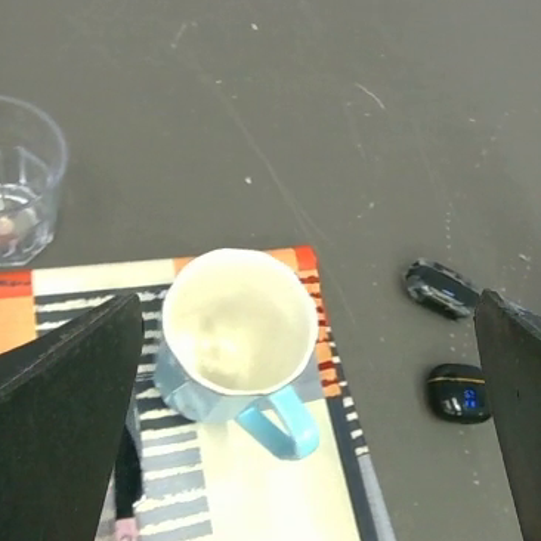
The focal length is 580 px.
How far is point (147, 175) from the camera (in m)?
0.458
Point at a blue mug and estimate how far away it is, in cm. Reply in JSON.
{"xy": [238, 330], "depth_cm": 36.0}
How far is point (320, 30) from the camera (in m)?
0.613
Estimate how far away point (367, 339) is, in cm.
45.3
